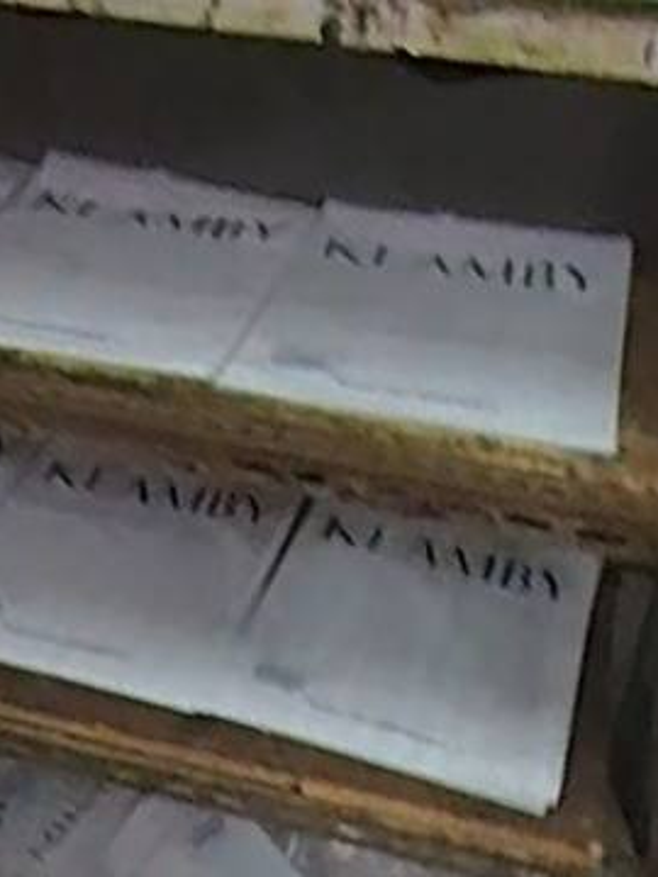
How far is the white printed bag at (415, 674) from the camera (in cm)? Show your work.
Endpoints: (250, 621), (576, 697)
Actual size ≈ 31.7 cm
Size in pixels = √((576 − 250)² + (697 − 621)²) = 335 px
Focal length ≈ 1380 px
Depth = focal length × actual size ÷ size in pixels = 1380 × 31.7 ÷ 335 = 130.6 cm
